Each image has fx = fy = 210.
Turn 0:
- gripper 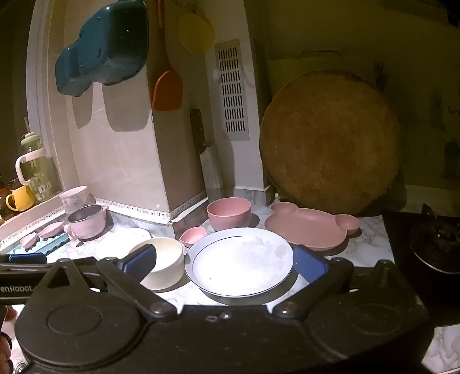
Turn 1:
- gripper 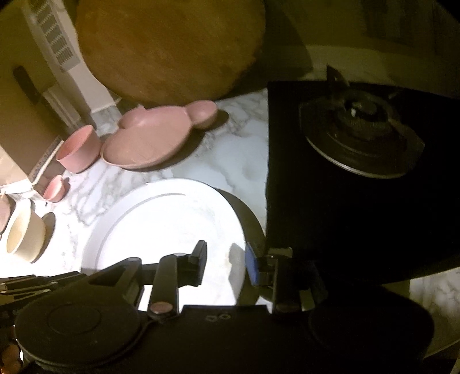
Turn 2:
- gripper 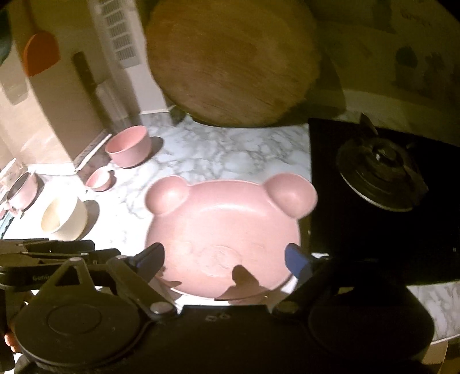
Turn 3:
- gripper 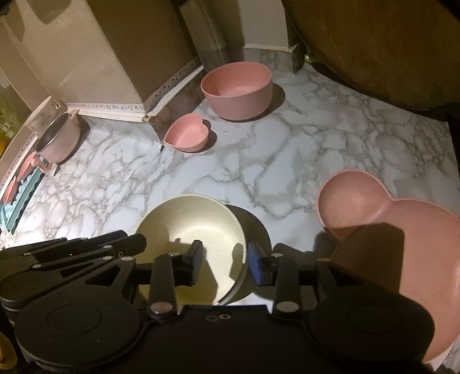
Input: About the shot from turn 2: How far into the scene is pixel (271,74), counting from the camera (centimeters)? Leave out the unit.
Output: 37.4
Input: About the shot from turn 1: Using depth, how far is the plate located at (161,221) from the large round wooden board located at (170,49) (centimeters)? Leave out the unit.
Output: 30.6
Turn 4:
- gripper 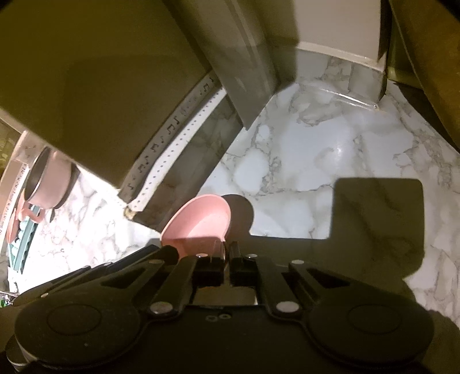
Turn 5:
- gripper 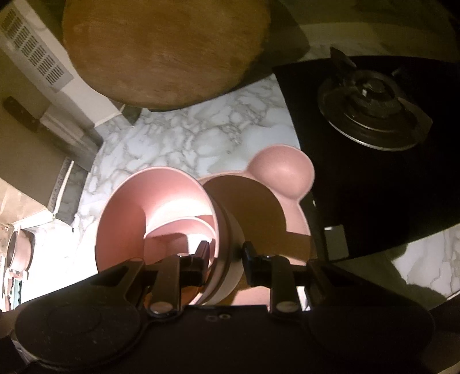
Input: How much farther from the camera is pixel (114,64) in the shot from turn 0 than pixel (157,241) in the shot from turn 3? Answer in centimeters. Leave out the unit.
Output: 14.1
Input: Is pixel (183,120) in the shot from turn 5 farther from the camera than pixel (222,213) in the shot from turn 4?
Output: yep
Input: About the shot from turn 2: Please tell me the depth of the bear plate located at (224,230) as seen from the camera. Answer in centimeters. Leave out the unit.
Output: 28.9
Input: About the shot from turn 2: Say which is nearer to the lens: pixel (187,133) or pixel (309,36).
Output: pixel (309,36)
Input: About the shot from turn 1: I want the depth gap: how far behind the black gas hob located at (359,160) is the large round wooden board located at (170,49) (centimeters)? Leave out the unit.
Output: 8.2
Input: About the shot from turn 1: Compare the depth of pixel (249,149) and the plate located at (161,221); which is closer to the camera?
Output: plate located at (161,221)
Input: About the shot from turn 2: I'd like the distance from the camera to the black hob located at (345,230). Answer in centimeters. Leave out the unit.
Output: 27.7
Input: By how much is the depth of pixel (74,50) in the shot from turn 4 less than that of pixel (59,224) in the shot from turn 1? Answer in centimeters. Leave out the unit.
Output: 23.7
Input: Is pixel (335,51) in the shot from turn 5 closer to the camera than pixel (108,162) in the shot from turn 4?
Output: nope
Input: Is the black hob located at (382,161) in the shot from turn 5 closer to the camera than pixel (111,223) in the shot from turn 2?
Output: yep
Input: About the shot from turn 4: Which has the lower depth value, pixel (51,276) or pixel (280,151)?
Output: pixel (280,151)
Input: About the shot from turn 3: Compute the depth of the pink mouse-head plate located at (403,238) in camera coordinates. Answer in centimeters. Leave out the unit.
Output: 15.3
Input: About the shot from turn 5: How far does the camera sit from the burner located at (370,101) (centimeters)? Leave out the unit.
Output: 24.1
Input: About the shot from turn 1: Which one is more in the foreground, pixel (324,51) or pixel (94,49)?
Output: pixel (94,49)
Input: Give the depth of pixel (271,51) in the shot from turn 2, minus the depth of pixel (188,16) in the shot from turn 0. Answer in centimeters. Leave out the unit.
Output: -9.8
